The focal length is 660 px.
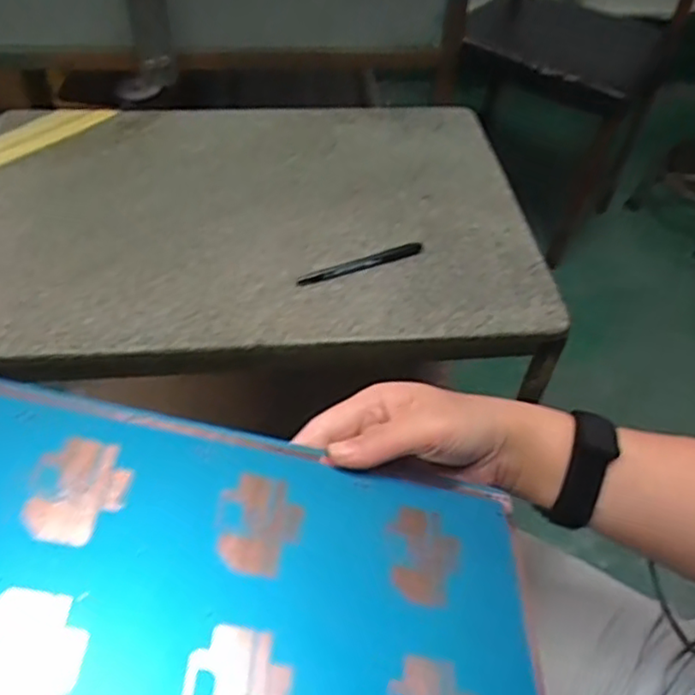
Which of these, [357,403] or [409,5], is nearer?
[357,403]

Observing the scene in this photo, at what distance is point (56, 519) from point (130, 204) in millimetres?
498

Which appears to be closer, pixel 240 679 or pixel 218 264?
pixel 240 679

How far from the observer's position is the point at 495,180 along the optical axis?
29.56 inches

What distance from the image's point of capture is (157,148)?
787mm

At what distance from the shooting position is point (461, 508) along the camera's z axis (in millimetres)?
373

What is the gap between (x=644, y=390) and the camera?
1.32 metres

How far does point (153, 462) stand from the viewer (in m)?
0.33

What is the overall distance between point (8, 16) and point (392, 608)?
794 mm

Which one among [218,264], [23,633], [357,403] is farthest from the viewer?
[218,264]

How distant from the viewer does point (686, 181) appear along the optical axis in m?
1.48

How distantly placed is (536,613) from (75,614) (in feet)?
1.05

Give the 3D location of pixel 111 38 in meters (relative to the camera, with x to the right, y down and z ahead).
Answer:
(-0.277, -0.364, 0.773)

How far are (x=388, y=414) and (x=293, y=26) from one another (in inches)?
29.51

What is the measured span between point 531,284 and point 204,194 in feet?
1.21

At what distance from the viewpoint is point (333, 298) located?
629 mm

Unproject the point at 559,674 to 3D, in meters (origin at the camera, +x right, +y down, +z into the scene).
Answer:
(0.140, 0.216, 0.435)

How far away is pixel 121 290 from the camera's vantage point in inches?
24.77

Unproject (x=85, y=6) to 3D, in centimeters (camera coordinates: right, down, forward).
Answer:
(-30.0, -39.0, 75.1)

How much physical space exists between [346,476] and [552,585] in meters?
0.22

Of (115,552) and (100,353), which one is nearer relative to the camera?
(115,552)

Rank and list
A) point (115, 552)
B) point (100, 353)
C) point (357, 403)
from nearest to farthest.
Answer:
1. point (115, 552)
2. point (357, 403)
3. point (100, 353)

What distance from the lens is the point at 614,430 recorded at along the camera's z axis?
38.6 centimetres
